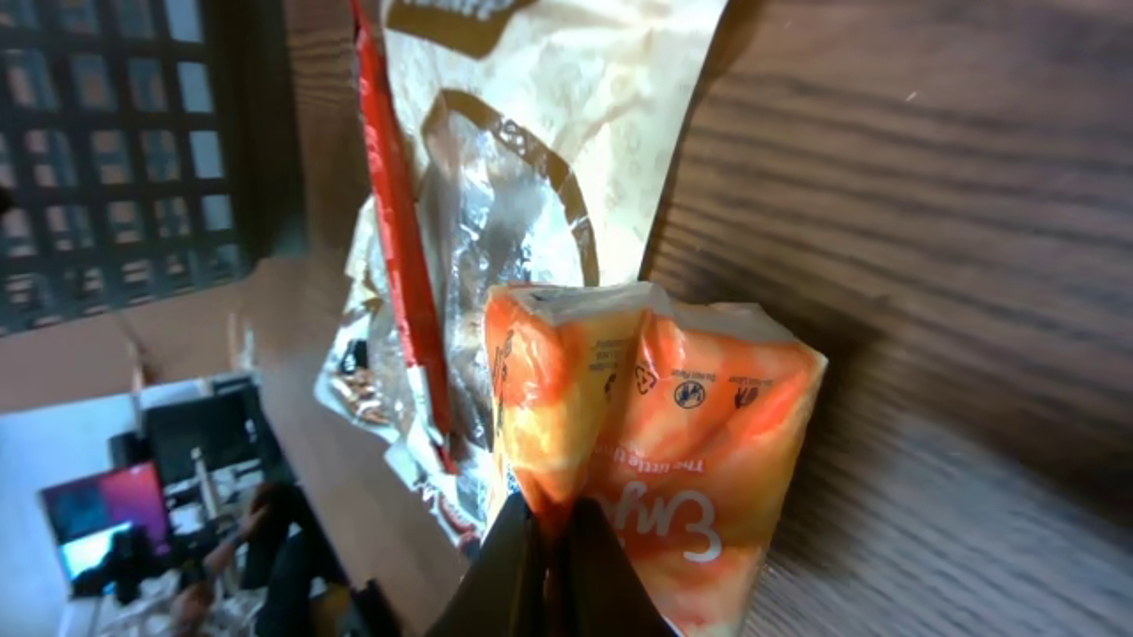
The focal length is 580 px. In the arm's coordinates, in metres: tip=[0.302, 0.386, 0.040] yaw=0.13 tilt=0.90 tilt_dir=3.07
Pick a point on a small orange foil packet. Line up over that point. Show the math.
Small orange foil packet: pixel (659, 434)
Where the gripper would land: (740, 437)
Offset right in the image ≈ 0.009 m, ignoring height (the point only appears left of the landing spot because of the viewpoint)
Offset up in the image ≈ 0.016 m
Image right, in the arm's axes = (cos(yaw), sin(yaw)) = (cos(0.13), sin(0.13)) = (0.992, 0.130)
Image up, in the arm's axes = (-sin(yaw), cos(yaw)) = (-0.130, 0.992)
Move = offset right · image right + offset up · image up = 0.009 · (0.992, 0.130) + 0.016 · (-0.130, 0.992) = (0.007, 0.017) m
New position = tip + move = (0.302, 0.386) + (0.007, 0.017) = (0.309, 0.403) m
Length of the move = √(0.007² + 0.017²) = 0.018 m
Already lined up (within 0.02 m)? 0.018 < 0.02, so yes
